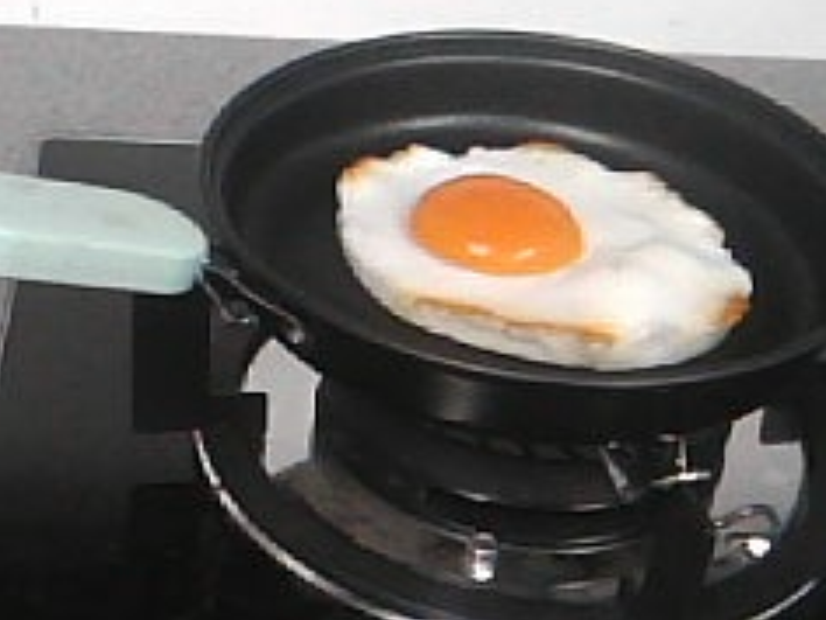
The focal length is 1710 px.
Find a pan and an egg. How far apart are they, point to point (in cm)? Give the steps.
Pan: pixel (761, 166), depth ~ 44.4 cm
Egg: pixel (551, 253), depth ~ 41.5 cm
Difference in the image plane ~ 6.6 cm
Depth difference = 44.4 - 41.5 = 2.9 cm
Distance = sqrt(difference in the image plane**2 + depth difference**2) = sqrt(6.6**2 + 2.9**2) = 7.2 cm
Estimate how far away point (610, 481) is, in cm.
41.7
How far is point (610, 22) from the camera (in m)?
0.692
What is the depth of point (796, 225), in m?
0.427
